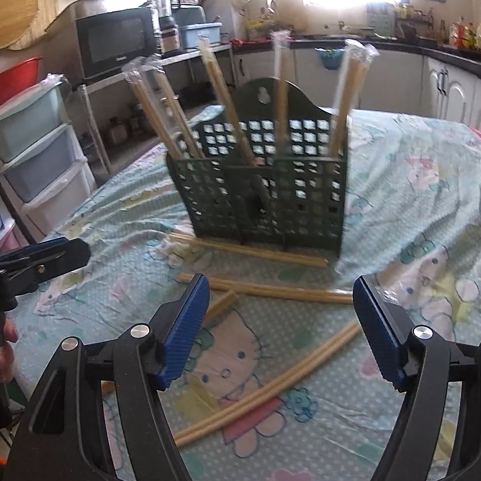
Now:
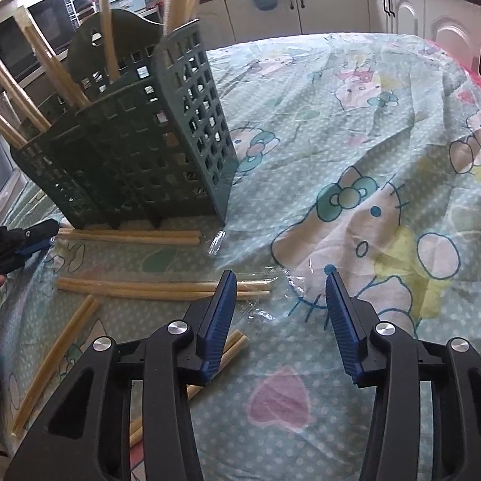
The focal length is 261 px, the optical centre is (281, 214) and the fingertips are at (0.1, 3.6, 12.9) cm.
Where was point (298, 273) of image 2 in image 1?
[392, 291]
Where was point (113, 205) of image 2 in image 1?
[251, 227]
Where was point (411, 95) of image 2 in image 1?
[458, 184]
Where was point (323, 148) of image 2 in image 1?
[402, 217]
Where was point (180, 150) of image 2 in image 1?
[336, 205]
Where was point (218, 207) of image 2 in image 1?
[341, 245]
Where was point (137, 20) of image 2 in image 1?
[304, 97]
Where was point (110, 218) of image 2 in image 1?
[244, 236]
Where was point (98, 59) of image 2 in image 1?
[257, 111]
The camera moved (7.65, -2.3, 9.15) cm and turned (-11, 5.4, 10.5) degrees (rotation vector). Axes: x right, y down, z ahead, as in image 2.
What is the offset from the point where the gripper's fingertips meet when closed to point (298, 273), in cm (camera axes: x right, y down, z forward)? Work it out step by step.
Same point in image 1: (392, 291)
Lens distortion: too large to triangulate
Depth by eye ≈ 13.9 cm
Right of the camera = (x - centre x) * depth / focal length = (298 - 281) * 13.9 / 261 = 0.9 cm
Down from the camera = (y - centre y) * depth / focal length = (273 - 214) * 13.9 / 261 = 3.1 cm
From the fingertips = (right, down, depth) - fingertips = (0.9, 3.1, 13.9) - (0.1, 3.6, 12.9) = (0.8, -0.5, 1.0) cm
Between the fingers? maybe
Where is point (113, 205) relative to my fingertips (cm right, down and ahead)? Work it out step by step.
Same point in image 1: (251, 227)
Lens distortion: too large to triangulate
Depth by eye ≈ 17.7 cm
Right of the camera ≈ -13.4 cm
Down from the camera ≈ -0.7 cm
From the fingertips = (right, down, depth) - fingertips = (-13.4, -0.7, 17.7) - (0.1, 3.6, 12.9) = (-13.5, -4.3, 4.8) cm
Between the fingers? no
